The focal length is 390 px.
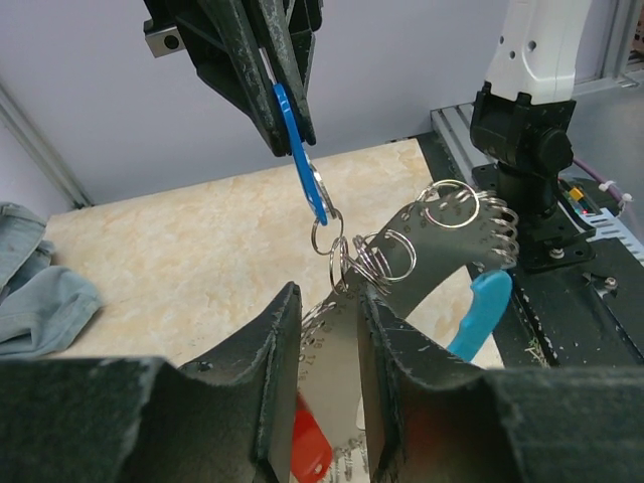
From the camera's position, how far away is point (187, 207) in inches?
26.11

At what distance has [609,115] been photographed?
57.0 cm

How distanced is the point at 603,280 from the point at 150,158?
75.5cm

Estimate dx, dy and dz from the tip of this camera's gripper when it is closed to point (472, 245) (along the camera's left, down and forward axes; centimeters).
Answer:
(-5.9, -1.8, 1.3)

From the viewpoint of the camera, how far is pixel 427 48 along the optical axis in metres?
0.645

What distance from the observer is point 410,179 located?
0.575m

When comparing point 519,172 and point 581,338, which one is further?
point 519,172

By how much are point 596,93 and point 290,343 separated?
2.403 ft

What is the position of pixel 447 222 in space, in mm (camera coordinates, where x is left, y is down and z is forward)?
(-49, -8, 160)

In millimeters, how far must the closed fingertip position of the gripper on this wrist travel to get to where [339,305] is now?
17

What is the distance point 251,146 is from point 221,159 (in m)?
0.067

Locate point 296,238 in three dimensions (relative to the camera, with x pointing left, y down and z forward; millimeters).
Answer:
(42, -4, 532)

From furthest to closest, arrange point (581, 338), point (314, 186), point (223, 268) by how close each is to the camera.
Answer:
point (223, 268)
point (581, 338)
point (314, 186)

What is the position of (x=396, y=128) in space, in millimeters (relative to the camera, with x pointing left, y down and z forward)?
(-131, -213, 735)

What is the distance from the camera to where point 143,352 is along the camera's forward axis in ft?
1.448

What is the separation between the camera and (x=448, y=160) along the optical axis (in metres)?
0.615

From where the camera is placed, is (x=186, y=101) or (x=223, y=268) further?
(x=186, y=101)

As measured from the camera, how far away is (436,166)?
0.606 m

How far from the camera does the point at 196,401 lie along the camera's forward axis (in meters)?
0.041

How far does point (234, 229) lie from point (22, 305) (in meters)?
0.273

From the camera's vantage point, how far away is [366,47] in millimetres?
641

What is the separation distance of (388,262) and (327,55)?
58.1 centimetres

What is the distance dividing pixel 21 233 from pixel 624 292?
73.4cm

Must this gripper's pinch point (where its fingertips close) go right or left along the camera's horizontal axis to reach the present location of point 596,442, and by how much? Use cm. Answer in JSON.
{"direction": "right", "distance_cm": 2.0}

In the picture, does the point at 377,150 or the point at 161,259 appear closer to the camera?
the point at 161,259

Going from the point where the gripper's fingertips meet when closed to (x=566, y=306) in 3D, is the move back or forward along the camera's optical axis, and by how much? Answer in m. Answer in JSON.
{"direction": "forward", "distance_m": 0.211}

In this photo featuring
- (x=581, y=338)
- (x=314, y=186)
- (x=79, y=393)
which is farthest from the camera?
(x=581, y=338)
